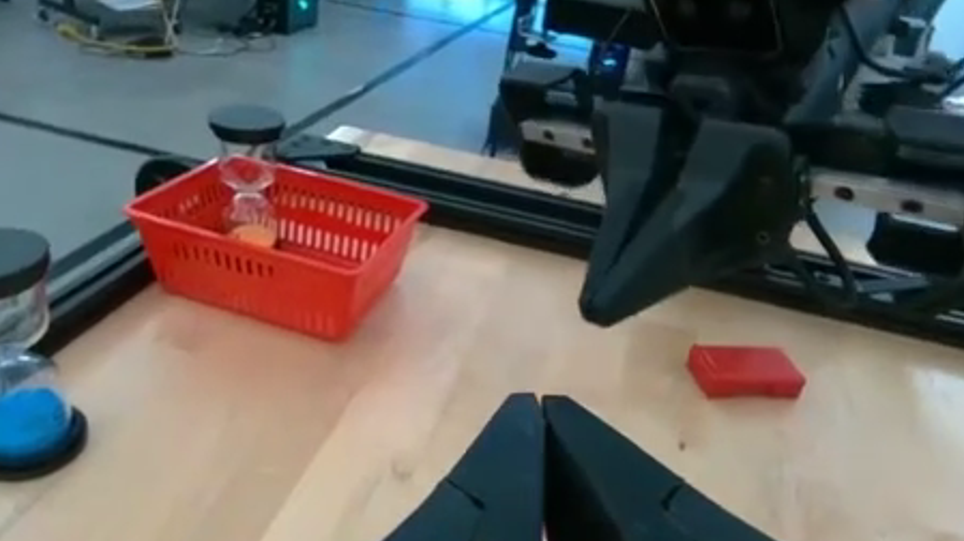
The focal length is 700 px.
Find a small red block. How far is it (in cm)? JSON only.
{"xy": [739, 372], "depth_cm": 41.5}
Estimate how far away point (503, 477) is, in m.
0.08
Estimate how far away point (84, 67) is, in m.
3.25
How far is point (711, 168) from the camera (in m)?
0.23
